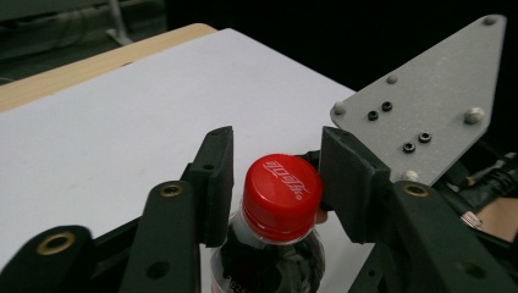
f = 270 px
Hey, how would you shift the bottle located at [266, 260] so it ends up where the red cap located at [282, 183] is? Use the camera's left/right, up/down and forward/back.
Right 6 mm, up 36 mm, back 14 mm.

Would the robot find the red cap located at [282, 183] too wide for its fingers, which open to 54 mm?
No.

